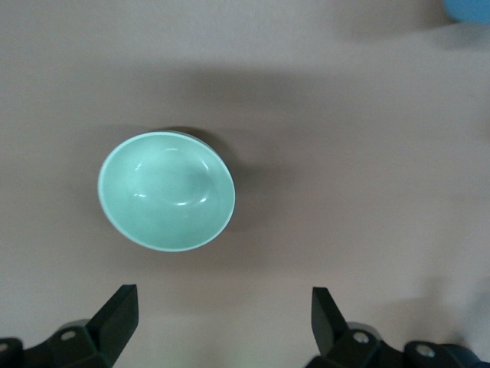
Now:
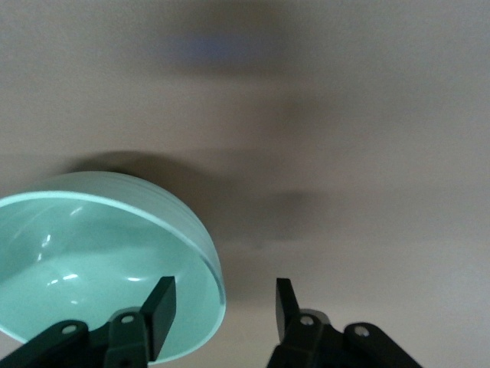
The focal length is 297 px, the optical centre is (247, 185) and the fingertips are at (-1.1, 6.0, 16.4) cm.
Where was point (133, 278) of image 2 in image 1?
[180, 203]
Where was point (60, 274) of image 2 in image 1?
[137, 191]
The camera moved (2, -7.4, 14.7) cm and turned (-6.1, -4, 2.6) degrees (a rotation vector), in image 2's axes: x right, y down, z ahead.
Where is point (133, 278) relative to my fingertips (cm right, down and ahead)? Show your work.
Same point in image 1: (180, 203)
Lens distortion: small
Without the rotation = (180, 203) rotated by (6.1, 4, -2.6) degrees = (202, 174)
Parallax in y = 174 − 278 = -104 px
Pixels from centre = 174 − 185 = -11 px
Depth = (focal length × move down − pixels from centre × move ahead) ÷ parallax = (297 × (-7.4) − (-11) × 14.7) ÷ (-104) = (-2197.8 − (-161.7)) ÷ (-104) = -2036.1 ÷ (-104) = 19.6 cm
Right of the camera = (x − centre x) × depth ÷ focal length = (133 − 247) × 19.6 ÷ 297 = -7.5 cm
Down from the camera = (y − centre y) × depth ÷ focal length = (278 − 185) × 19.6 ÷ 297 = 6.1 cm
Offset = (right, down, depth) − fingertips = (-7.5, 6.1, 19.6) − (-1.1, 6.0, 16.4) = (-6.4, 0.1, 3.2) cm
Would closing now pinch that exact spot? no
